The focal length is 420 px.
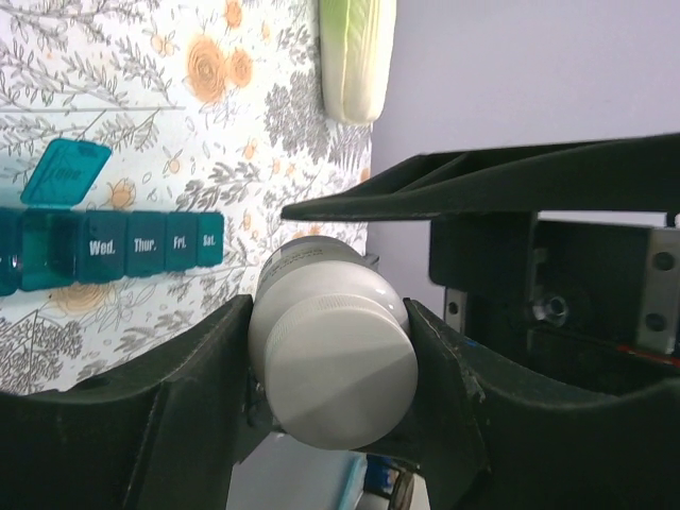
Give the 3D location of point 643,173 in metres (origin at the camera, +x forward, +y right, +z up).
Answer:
(0.114, 0.086, 0.024)

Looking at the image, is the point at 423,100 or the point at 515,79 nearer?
the point at 515,79

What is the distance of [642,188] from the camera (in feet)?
0.38

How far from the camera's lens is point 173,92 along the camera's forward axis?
0.916 ft

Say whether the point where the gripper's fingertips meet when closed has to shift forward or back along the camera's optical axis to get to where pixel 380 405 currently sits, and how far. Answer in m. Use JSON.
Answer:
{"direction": "back", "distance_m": 0.042}

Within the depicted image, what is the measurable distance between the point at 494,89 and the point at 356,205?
0.56 meters

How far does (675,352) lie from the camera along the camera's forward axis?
132mm

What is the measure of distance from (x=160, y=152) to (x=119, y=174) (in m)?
0.04

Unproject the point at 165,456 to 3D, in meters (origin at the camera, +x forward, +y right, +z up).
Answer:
(0.071, -0.029, -0.034)

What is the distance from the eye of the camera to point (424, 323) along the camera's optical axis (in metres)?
0.12

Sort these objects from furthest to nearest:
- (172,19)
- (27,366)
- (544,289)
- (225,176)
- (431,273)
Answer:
(225,176) → (172,19) → (27,366) → (431,273) → (544,289)

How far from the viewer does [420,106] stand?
639 millimetres

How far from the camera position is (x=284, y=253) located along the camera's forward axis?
0.482 feet

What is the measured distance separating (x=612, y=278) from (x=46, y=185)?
0.23 meters

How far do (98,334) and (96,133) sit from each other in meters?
0.12

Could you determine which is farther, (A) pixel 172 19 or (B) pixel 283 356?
(A) pixel 172 19

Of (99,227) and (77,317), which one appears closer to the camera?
(99,227)

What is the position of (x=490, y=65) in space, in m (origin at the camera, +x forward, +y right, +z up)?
(0.587, 0.225, 0.275)

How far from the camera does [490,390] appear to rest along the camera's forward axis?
2.75 inches

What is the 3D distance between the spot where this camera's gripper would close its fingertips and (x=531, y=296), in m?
0.08

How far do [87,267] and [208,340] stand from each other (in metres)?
0.15

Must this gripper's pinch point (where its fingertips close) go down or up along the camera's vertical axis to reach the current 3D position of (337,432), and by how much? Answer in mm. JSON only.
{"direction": "down", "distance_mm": 27}

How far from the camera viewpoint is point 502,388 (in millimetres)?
72

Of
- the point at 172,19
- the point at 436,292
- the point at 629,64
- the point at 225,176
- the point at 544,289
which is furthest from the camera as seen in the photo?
the point at 436,292

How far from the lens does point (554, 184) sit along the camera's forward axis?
12.6 centimetres

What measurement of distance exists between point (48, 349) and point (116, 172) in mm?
107

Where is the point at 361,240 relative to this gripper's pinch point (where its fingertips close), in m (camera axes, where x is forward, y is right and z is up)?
(0.518, 0.049, 0.047)
